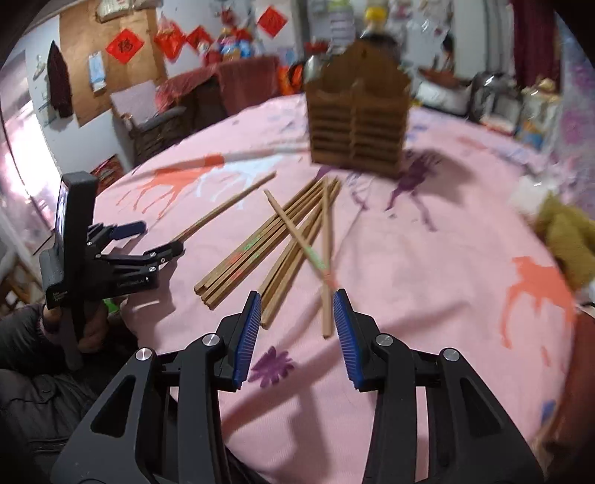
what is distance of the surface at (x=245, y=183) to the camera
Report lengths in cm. 32.5
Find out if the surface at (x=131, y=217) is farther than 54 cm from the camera no
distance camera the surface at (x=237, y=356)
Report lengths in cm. 6.8
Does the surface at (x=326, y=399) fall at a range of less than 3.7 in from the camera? no
